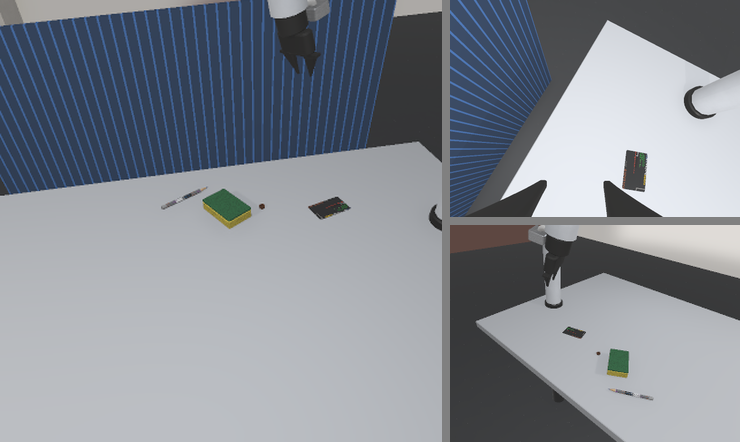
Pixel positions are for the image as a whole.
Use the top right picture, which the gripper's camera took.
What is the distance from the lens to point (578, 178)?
348 millimetres

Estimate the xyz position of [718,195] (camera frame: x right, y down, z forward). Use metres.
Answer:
(0.299, 0.211, 0.381)

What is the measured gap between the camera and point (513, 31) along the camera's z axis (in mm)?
577

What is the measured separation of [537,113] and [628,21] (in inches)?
45.78

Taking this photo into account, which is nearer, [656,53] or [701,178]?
[701,178]

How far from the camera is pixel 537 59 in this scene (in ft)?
2.779

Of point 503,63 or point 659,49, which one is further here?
point 503,63

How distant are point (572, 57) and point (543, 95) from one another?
40.3 centimetres

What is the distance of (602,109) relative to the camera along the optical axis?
0.394 m

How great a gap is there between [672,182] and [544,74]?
933mm

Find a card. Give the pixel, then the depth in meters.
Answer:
[635,171], 0.367 meters

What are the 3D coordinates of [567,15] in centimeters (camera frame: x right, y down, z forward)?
(-24.7, -81.5, 138.1)

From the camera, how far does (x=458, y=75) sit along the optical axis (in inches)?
17.76

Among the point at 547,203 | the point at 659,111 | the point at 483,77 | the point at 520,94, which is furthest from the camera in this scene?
the point at 520,94

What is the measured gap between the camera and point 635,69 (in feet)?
1.430

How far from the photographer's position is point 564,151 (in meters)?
0.358

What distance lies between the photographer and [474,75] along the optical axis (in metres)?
0.503

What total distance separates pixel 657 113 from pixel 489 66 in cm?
57.4
